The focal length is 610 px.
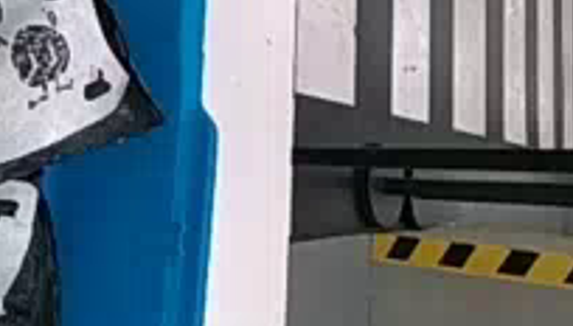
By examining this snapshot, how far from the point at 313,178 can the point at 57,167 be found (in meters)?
1.706

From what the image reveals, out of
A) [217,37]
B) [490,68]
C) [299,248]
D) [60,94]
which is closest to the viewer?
[60,94]

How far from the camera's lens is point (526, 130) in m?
4.321

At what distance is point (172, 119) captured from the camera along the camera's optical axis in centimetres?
24.1

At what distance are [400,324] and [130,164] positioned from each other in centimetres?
212.5

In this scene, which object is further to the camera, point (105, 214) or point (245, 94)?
point (245, 94)

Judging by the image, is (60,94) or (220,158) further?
(220,158)

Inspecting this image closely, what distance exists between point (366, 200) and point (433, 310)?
419 millimetres

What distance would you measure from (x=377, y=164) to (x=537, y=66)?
3.528 m

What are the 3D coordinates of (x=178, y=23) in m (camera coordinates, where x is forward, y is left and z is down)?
(0.242, 0.044, -0.057)

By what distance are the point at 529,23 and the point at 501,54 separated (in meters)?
0.771

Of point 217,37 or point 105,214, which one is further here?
point 217,37

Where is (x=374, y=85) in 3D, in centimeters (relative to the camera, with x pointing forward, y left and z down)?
(232.7, -31.9, -29.1)

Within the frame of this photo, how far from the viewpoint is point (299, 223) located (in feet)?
6.161

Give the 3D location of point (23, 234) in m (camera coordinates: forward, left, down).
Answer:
(0.203, 0.091, 0.025)

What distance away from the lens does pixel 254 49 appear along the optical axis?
0.397 m

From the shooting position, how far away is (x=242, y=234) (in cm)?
39.1

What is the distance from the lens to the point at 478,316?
211.3 centimetres

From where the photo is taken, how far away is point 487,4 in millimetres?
3584

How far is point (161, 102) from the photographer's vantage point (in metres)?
0.243

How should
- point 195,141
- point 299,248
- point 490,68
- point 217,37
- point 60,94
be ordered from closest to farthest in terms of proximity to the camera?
point 60,94, point 195,141, point 217,37, point 299,248, point 490,68

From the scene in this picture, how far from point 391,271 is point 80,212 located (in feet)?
6.901

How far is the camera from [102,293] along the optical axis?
0.244 metres
